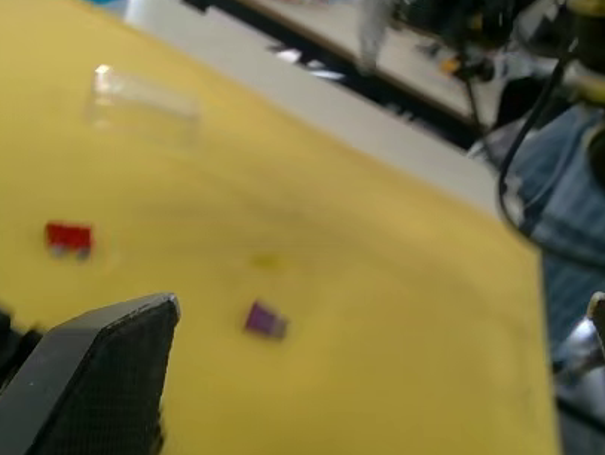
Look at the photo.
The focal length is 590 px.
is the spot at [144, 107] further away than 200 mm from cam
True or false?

true

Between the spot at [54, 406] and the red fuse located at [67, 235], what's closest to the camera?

spot at [54, 406]

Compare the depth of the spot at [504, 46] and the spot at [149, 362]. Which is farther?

spot at [504, 46]

